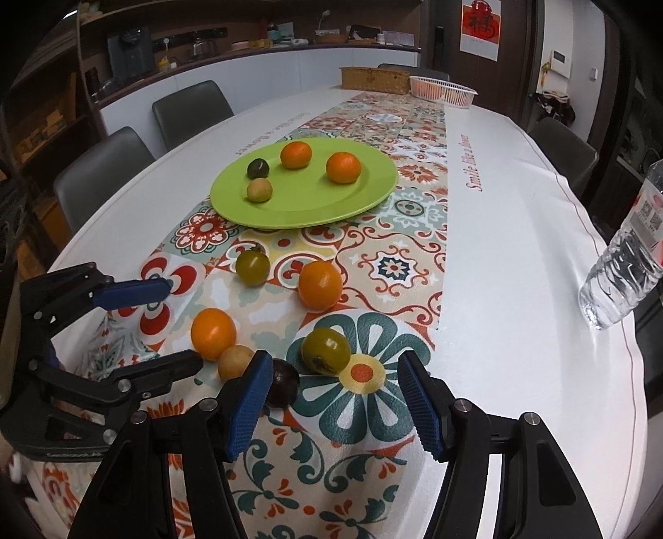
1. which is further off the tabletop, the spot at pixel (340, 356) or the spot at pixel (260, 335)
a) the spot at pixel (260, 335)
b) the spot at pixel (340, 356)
b
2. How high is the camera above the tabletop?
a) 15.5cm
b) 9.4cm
a
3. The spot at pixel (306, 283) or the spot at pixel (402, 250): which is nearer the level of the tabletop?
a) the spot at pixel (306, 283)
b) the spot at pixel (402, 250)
b
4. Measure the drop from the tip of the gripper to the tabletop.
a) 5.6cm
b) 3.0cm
b
